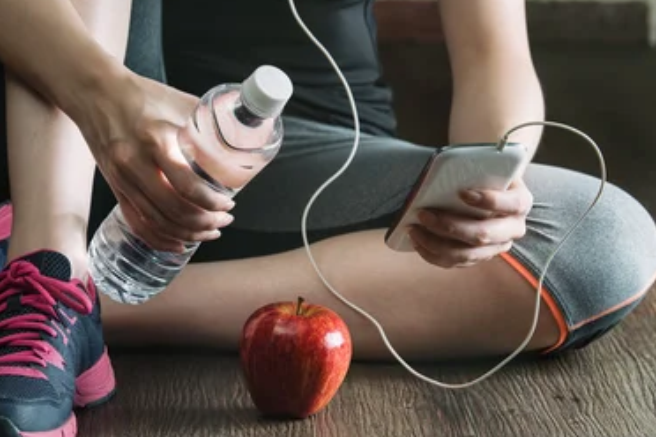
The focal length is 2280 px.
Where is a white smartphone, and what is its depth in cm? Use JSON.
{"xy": [454, 182], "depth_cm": 157.4}
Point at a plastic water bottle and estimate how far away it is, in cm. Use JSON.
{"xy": [217, 162], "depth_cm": 152.8}
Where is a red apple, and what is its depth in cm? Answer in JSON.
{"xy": [293, 358], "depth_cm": 162.0}
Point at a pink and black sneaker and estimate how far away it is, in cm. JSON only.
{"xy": [25, 365], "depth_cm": 159.1}
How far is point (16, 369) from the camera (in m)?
1.585
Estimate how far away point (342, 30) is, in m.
1.931
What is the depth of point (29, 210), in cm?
164.5
